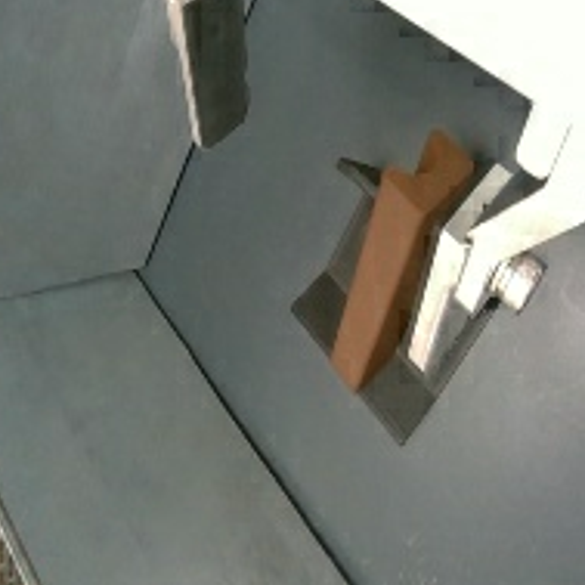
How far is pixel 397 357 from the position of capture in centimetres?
38.0

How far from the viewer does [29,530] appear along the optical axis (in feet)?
1.42

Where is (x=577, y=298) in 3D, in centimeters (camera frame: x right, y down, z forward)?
(19.1, 0.3, 32.2)

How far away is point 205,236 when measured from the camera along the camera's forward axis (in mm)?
483

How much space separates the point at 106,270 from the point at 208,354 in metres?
0.14

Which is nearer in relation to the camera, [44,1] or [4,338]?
[44,1]

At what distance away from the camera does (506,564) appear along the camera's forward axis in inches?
13.96

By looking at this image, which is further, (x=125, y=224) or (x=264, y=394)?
(x=125, y=224)

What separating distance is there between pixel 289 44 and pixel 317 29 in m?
0.03

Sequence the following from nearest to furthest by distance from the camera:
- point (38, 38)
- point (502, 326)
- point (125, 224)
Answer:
1. point (502, 326)
2. point (38, 38)
3. point (125, 224)

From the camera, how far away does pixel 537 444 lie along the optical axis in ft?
1.11

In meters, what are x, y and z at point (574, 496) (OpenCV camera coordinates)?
(0.195, 0.106, 0.329)

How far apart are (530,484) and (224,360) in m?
0.28

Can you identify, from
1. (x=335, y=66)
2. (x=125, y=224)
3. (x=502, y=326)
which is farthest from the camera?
(x=125, y=224)

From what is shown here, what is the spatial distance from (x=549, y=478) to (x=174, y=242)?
37.4cm

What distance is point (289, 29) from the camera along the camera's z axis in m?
0.42

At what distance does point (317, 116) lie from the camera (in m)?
0.41

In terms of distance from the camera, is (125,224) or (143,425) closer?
(143,425)

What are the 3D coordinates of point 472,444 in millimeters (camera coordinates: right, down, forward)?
(136, 86, 362)

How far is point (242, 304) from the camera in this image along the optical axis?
1.523 feet

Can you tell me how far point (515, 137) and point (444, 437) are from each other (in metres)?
0.17

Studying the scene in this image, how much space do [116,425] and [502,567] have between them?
353mm

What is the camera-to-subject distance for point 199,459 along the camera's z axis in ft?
1.49
